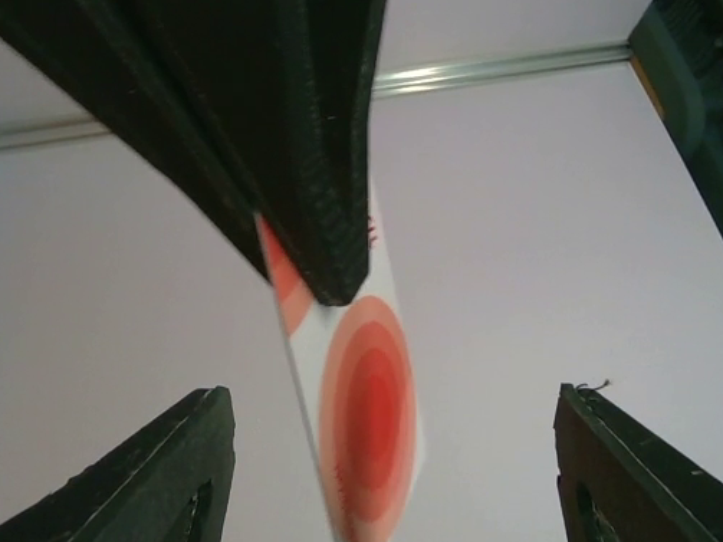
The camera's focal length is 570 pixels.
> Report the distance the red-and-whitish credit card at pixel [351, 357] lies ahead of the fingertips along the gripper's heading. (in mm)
22mm.
